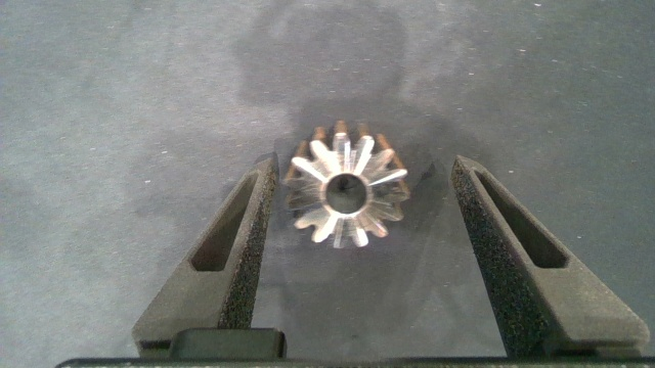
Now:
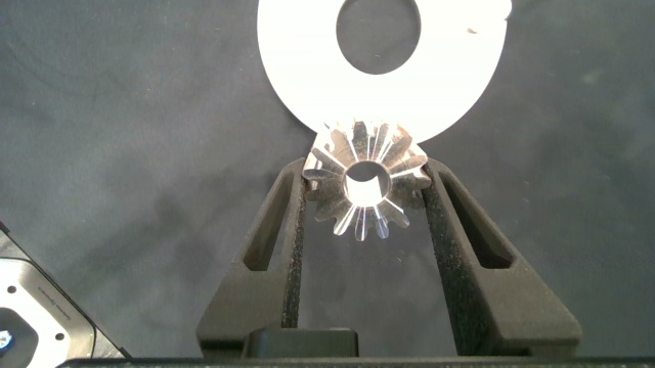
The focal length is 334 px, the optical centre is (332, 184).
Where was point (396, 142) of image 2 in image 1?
moved
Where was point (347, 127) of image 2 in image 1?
moved
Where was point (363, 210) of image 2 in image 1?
moved
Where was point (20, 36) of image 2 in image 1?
out of view
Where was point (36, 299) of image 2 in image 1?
out of view
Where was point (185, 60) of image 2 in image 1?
out of view
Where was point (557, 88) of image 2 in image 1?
out of view
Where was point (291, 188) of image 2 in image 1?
on the gripper
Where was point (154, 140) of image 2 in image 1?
out of view
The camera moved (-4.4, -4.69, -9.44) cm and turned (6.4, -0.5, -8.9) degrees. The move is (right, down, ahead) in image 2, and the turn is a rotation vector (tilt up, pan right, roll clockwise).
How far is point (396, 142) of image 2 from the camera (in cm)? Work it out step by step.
Match in image 1: it moved, so can't triangulate
Depth ≈ 10.4 cm
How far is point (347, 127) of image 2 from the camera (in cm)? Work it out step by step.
Match in image 1: it moved, so can't triangulate
Depth ≈ 10.5 cm
